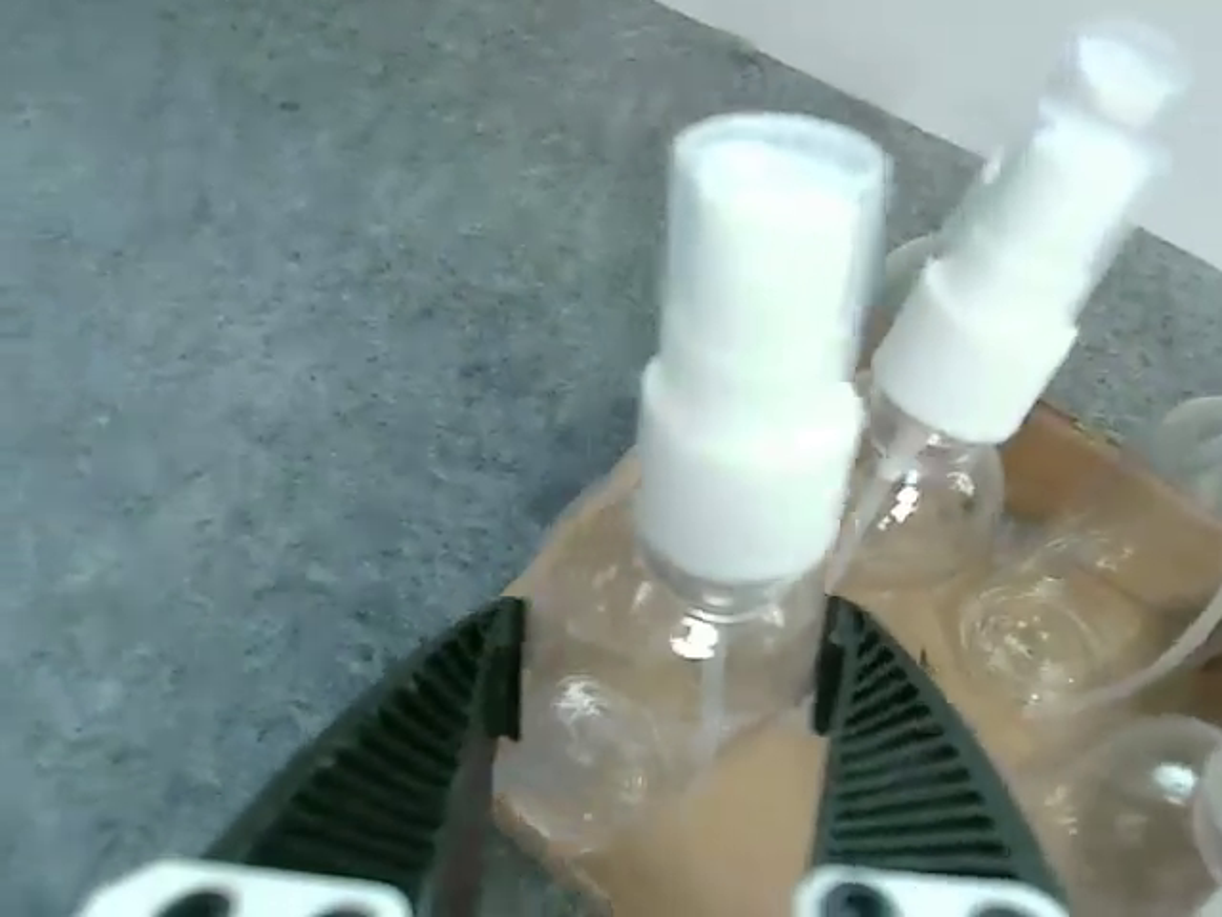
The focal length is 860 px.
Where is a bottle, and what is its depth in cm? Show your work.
Location: (982, 333)
Edge pixels: (907, 295), (1061, 362)
Span in the image = sqrt((1061 - 907)^2 + (362 - 295)^2) = 168 px
Physical span ≈ 2.3 cm
Distance from the camera = focal length * physical span / span in the image = 860 * 2.3 / 168 = 11.8 cm
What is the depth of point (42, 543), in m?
0.21
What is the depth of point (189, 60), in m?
0.31
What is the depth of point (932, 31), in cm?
31.7
